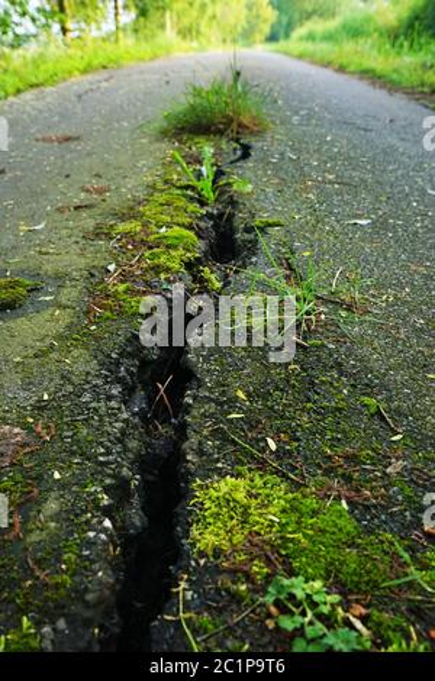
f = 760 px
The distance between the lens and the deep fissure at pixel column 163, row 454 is 98.5 centimeters.
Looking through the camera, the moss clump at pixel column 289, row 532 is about 86.3 centimeters away.
